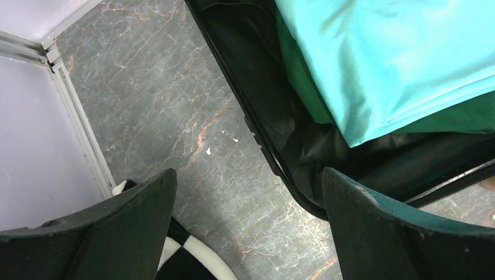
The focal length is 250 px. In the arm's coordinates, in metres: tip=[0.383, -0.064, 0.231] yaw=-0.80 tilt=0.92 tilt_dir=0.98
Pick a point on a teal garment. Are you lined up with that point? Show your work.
Teal garment: at (399, 55)
Spot straight below the gripper: (277, 159)
Offset right in the picture ≈ 0.119 m
Offset up in the picture ≈ 0.104 m
Picture right, in the arm's axes = (cos(yaw), sin(yaw)) = (cos(-0.80), sin(-0.80)) = (0.697, -0.717)
Picture up, in the arm's axes = (-sin(yaw), cos(yaw)) = (0.717, 0.697)
Move = offset right × picture right + offset up × picture up = 0.119 × (0.697, -0.717) + 0.104 × (0.717, 0.697) = (0.158, -0.013) m
Target = tip + move = (0.383, -0.064) + (0.158, -0.013) = (0.541, -0.077) m
Distance to move = √(0.158² + (-0.013)²) = 0.159 m
Lined up (within 0.02 m)? 0.159 ≥ 0.02, so no
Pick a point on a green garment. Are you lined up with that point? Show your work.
Green garment: at (468, 118)
Spot straight below the gripper: (277, 159)
Offset right in the picture ≈ 0.173 m
Offset up in the picture ≈ 0.038 m
Picture right, in the arm's axes = (cos(yaw), sin(yaw)) = (cos(-0.80), sin(-0.80)) = (0.697, -0.717)
Picture up, in the arm's axes = (-sin(yaw), cos(yaw)) = (0.717, 0.697)
Move = offset right × picture right + offset up × picture up = 0.173 × (0.697, -0.717) + 0.038 × (0.717, 0.697) = (0.148, -0.098) m
Target = tip + move = (0.383, -0.064) + (0.148, -0.098) = (0.531, -0.162) m
Distance to move = √(0.148² + (-0.098)²) = 0.178 m
Lined up (within 0.02 m)? 0.178 ≥ 0.02, so no
